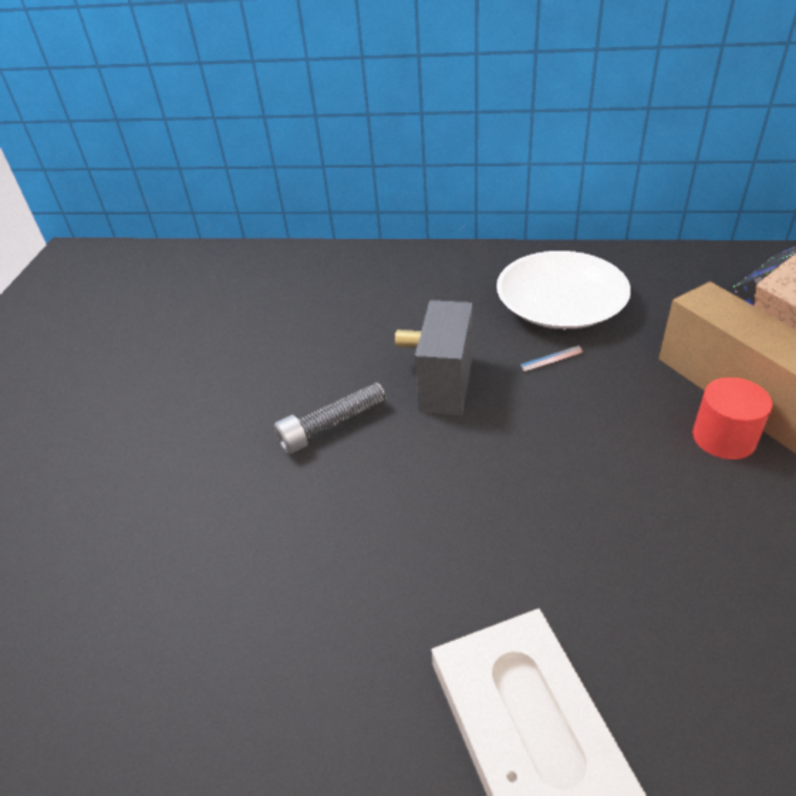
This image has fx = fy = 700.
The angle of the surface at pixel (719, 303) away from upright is 90°.
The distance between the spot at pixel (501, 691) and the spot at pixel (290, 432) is 222 mm.
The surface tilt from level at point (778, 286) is 19°.
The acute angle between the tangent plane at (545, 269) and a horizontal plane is 39°.
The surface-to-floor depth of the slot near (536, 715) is 8 mm.
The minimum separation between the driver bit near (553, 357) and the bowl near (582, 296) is 15 mm.
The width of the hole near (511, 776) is 5 mm.
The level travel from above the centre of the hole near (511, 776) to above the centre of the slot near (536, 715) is 31 mm.
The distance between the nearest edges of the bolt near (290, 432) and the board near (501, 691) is 181 mm.
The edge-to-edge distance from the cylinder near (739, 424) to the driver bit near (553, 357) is 105 mm.
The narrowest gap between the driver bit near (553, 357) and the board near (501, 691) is 214 mm.
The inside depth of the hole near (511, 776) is 4 mm.
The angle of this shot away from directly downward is 47°.
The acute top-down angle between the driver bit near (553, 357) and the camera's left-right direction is 21°.
